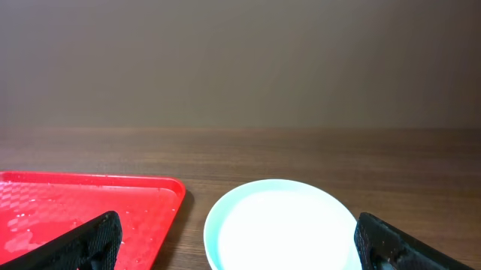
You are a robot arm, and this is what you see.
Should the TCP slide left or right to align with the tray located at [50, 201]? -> Left, as far as I can tell.
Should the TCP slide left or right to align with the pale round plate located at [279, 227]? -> Right, as far as I can tell.
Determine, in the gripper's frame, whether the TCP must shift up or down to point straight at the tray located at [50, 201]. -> In the gripper's frame, the vertical direction toward the tray located at [50, 201] is down.
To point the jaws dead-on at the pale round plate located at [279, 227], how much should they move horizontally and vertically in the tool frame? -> The gripper should go 2.1 in to the right and 7.0 in down.
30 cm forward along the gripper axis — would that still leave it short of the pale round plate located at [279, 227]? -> No
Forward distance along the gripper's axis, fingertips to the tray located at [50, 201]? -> About 9.4 in, forward only.
